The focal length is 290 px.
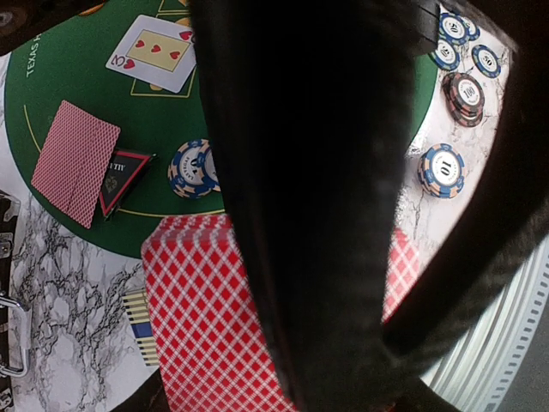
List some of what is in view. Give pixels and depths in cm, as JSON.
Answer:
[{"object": "deck", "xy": [193, 331], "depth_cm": 6.1}, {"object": "triangular marker", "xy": [120, 172], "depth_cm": 20.3}]

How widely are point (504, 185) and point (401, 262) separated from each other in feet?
0.11

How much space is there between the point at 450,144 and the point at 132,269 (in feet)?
0.96

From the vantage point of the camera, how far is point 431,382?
0.22 m

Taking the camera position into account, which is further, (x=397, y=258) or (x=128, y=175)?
(x=128, y=175)

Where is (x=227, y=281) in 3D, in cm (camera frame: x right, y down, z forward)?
(-1.1, 1.5, 6.0)

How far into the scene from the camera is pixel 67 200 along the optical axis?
20.6 centimetres

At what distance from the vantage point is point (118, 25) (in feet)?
0.70

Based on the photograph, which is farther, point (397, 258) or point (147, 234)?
point (147, 234)

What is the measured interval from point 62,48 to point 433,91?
37.4cm

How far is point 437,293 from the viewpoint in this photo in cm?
3.5

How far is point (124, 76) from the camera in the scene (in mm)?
214

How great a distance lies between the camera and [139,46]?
0.21m

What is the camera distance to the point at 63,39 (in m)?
0.21

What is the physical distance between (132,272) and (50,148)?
0.14 m

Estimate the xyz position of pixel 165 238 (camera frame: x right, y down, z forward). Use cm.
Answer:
(-2.5, 0.6, 6.0)

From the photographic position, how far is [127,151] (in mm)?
204

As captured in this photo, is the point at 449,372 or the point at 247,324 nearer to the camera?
the point at 247,324
